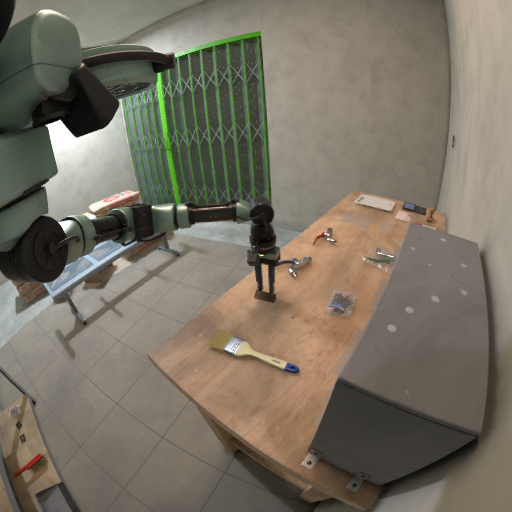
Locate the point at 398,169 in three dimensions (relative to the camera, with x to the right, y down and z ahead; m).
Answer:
(1.454, -0.883, 2.197)

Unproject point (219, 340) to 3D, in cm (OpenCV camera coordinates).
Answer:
(-9.1, 21.2, 60.5)

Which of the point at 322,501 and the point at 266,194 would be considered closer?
the point at 322,501

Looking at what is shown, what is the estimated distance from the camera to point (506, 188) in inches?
10.39

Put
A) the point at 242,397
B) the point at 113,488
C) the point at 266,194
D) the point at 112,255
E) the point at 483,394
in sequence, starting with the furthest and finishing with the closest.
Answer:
the point at 266,194 > the point at 112,255 > the point at 113,488 > the point at 242,397 > the point at 483,394

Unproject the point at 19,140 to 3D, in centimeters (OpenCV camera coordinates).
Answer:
(-27.7, -13.5, 18.1)

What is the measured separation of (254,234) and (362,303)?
377 mm

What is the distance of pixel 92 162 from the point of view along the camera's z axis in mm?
3183

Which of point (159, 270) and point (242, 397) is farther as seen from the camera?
point (159, 270)

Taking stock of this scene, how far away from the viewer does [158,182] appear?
12.217 ft

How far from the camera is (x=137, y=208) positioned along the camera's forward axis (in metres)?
0.515

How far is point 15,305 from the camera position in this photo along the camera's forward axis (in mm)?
2027

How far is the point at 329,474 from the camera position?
31.9 centimetres

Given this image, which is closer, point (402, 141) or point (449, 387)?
point (449, 387)

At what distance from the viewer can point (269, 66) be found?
2.162 m

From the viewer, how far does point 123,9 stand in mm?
1602

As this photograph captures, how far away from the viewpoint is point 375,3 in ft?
4.387

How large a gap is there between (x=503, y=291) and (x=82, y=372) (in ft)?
7.068

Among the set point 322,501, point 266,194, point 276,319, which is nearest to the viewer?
point 276,319

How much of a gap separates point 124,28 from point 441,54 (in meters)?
3.827

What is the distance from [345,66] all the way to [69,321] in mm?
3579

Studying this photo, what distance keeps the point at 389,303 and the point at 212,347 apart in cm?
45.8

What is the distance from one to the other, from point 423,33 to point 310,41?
1.148 m
